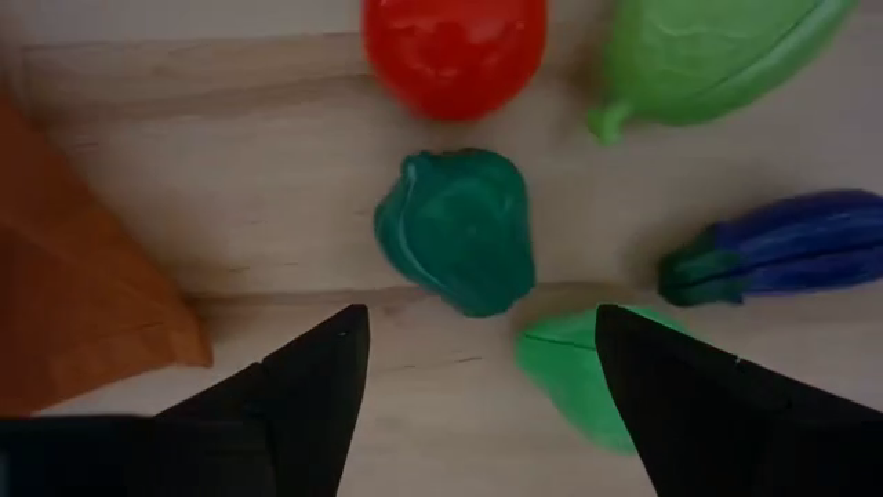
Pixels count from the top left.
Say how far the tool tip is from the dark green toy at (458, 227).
Around 33 millimeters to the dark green toy at (458, 227).
